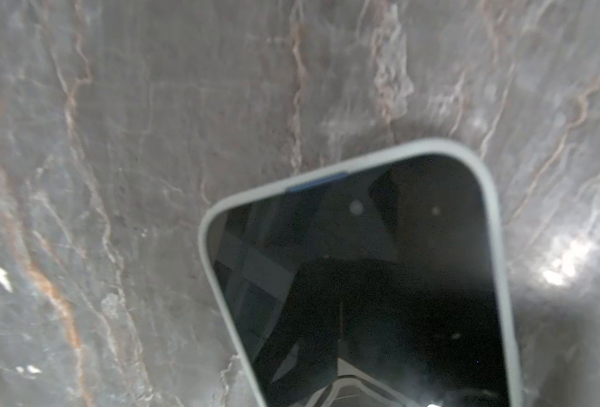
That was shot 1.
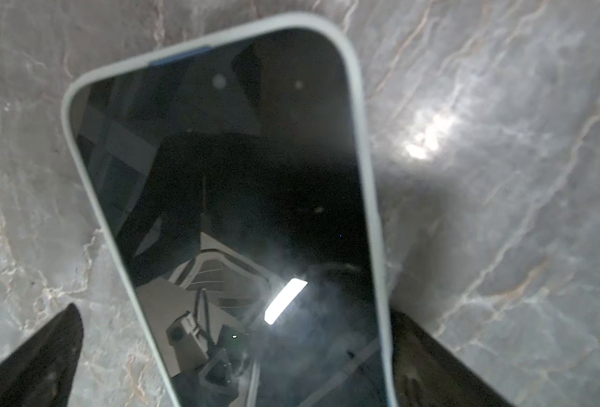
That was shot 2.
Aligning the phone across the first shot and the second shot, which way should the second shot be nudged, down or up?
Down.
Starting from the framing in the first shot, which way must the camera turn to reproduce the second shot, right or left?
Right.
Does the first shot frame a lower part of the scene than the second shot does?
No.
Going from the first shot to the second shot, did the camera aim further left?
No.
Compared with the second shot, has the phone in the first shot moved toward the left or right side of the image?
Right.
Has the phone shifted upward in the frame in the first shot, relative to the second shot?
No.
